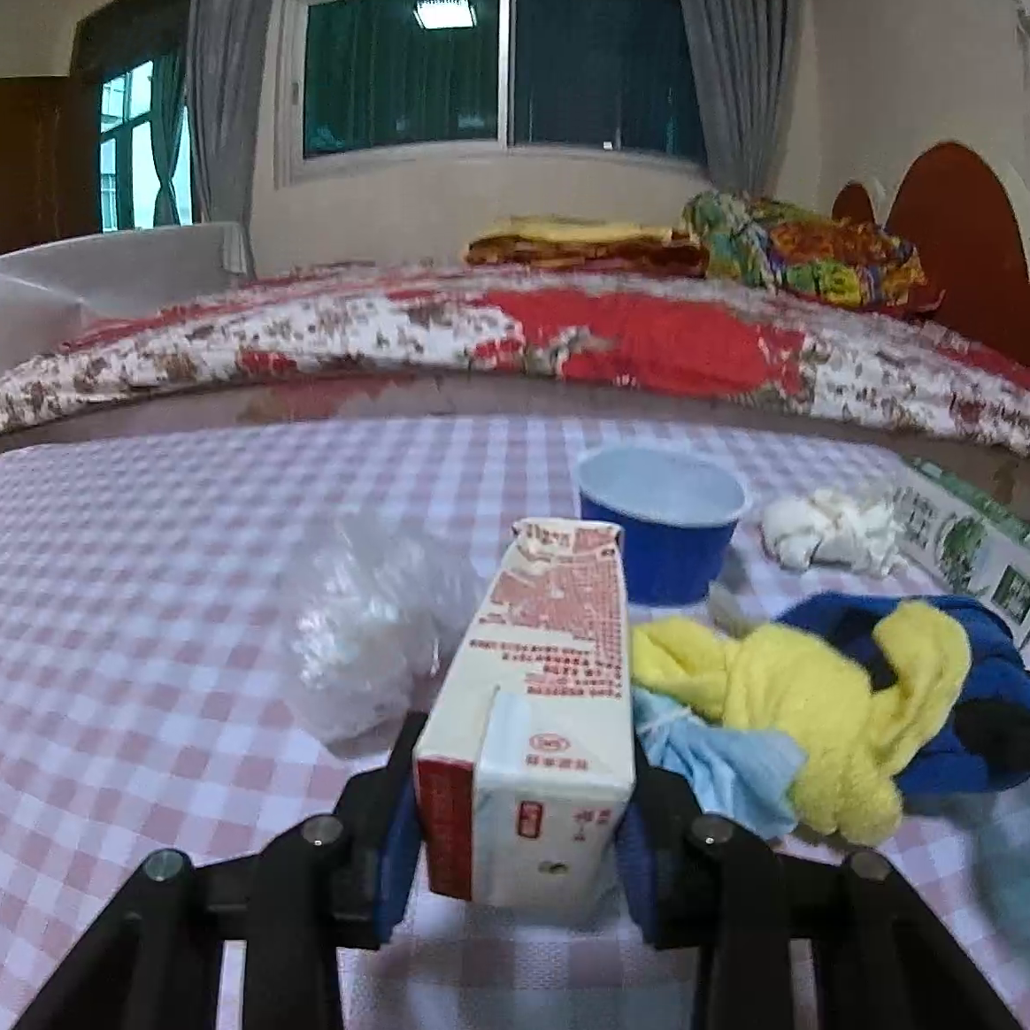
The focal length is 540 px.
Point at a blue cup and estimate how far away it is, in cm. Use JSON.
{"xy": [654, 499], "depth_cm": 28.6}
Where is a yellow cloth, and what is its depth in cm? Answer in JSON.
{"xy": [782, 679], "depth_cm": 14.0}
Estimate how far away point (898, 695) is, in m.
0.13
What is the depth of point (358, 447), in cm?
40.3
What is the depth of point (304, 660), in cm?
16.7
